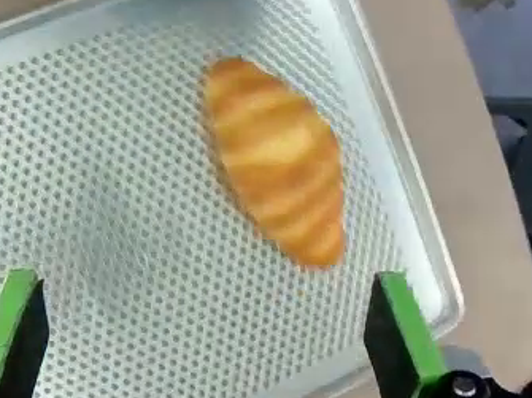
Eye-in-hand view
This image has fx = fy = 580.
How long is the golden croissant, as best you can tell (mm)?
Answer:
roughly 134mm
Looking at this photo, what's the depth of the golden croissant (mm)?
Answer:
roughly 318mm
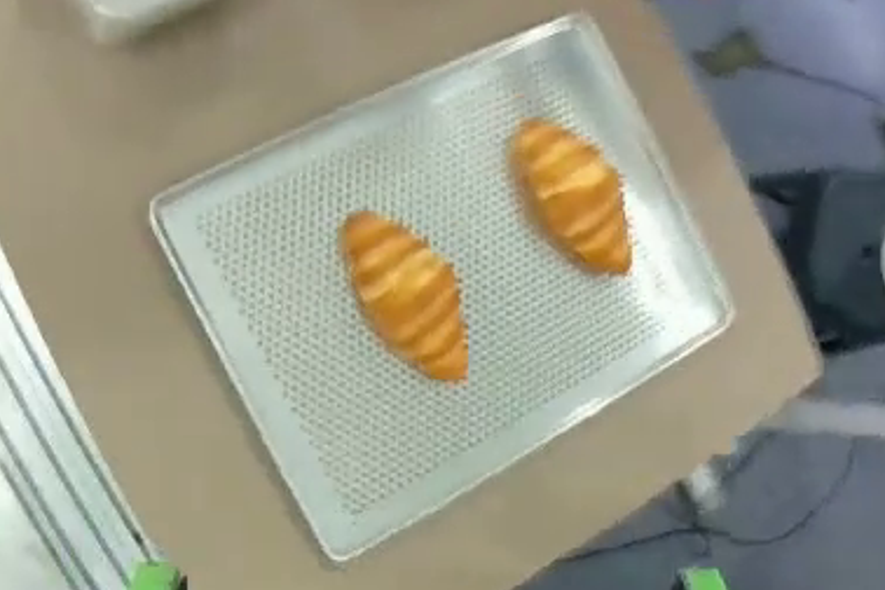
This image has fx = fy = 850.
How long is the bread located at (401,282), as best you can tell (mm)?
Answer:
roughly 123mm
Looking at this photo, what's the depth of the bread located at (401,282) (mm)?
Answer:
roughly 606mm
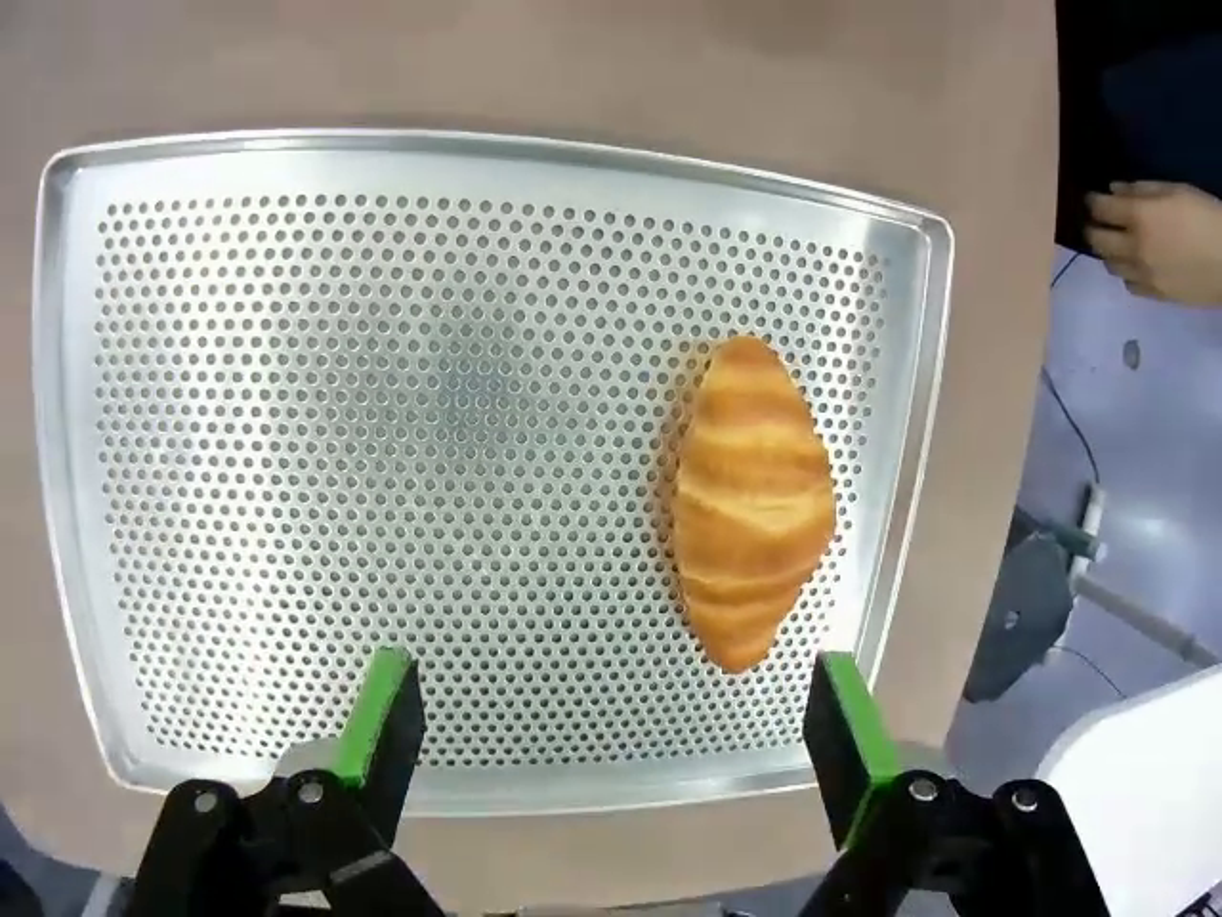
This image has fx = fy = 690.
Looking at this photo, what's the depth of the perforated tray (mm)?
Answer:
roughly 260mm
